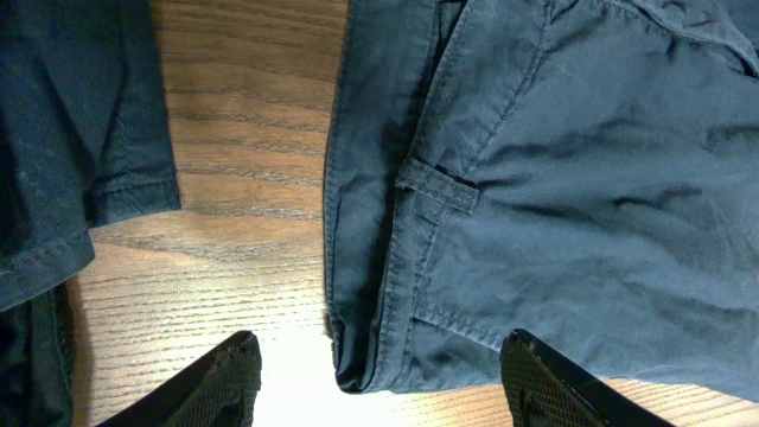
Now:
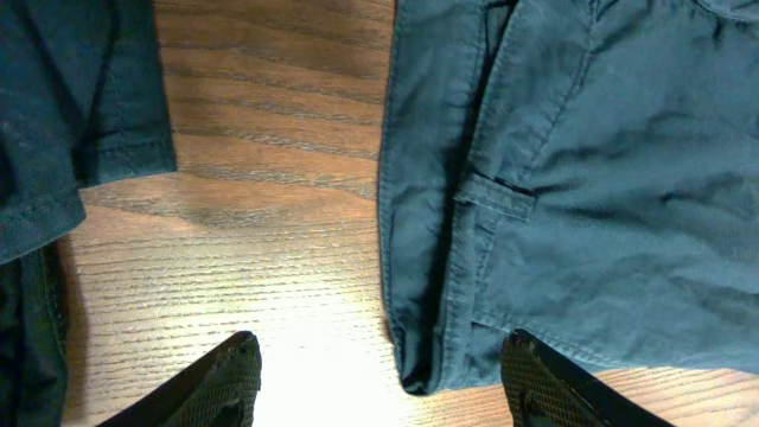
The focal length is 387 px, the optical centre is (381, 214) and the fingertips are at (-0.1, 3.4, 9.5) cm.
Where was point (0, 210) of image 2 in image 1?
[17, 254]
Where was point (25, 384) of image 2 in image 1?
[32, 421]
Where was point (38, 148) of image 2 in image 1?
[52, 195]
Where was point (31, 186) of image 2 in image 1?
[44, 231]
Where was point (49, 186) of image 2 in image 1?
[61, 230]
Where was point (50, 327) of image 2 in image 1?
[57, 363]
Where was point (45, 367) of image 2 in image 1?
[52, 402]
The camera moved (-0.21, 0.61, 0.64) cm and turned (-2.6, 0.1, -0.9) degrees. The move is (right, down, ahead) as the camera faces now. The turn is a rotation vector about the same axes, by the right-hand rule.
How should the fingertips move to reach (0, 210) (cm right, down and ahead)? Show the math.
In image 1: (17, 254)
Lens distortion: small
Without the rotation = (17, 254) rotated by (2.6, -0.1, 0.9) degrees = (16, 231)
Shift in y = 231 − 210 = 21 px
Pixels from centre = 231 − 214 = 17 px
Depth = (focal length × move down − pixels from centre × move ahead) ÷ shift = (387 × 0.61 − 17 × 0.64) ÷ 21 = (236.07 − 10.88) ÷ 21 = 225.19 ÷ 21 = 10.7 cm
Right of the camera ≈ -10.7 cm
Down from the camera ≈ -0.1 cm
Offset = (right, down, depth) − fingertips = (-10.7, -0.1, 10.7) − (-0.1, 3.4, 9.5) = (-10.6, -3.5, 1.2) cm
Would closing now pinch that exact spot? no
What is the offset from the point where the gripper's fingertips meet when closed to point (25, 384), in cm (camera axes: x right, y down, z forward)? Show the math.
In image 1: (32, 421)
Lens distortion: small, but the shift is too small to rely on once the turn is undone
Depth ≈ 12.8 cm
Right of the camera = (x − centre x) × depth ÷ focal length = (25 − 381) × 12.8 ÷ 387 = -11.8 cm
Down from the camera = (y − centre y) × depth ÷ focal length = (384 − 214) × 12.8 ÷ 387 = 5.6 cm
Offset = (right, down, depth) − fingertips = (-11.8, 5.6, 12.8) − (-0.1, 3.4, 9.5) = (-11.7, 2.2, 3.3) cm
Would closing now pinch that exact spot? no
